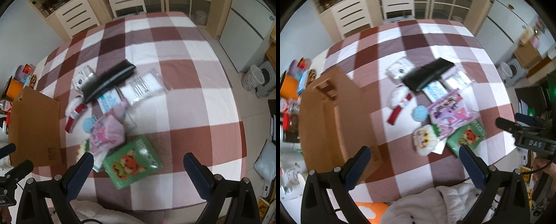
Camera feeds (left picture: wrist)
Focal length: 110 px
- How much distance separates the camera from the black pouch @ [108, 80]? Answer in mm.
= 282
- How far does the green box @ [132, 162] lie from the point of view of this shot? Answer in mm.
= 213
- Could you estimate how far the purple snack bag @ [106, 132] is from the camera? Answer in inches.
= 7.4
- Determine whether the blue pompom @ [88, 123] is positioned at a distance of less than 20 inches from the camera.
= yep
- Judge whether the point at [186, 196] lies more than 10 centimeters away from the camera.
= yep
